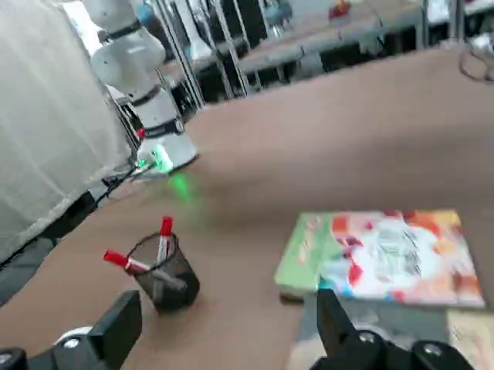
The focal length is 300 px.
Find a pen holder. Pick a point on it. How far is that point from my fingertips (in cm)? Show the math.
Where the fingertips would meet: at (231, 290), depth ≈ 15.6 cm
Pen holder: at (175, 280), depth ≈ 45.3 cm
Ahead = object depth − fingertip depth = 45.3 − 15.6 = 29.7 cm
Right of the fingertips ≈ -10.1 cm
Down from the fingertips ≈ 8.8 cm
Straight-line distance = √(ahead² + right² + down²) = √(29.7² + (-10.1)² + 8.8²) = 32.6 cm
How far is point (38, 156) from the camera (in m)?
1.400
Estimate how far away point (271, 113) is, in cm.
105.9
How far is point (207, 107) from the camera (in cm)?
142.8
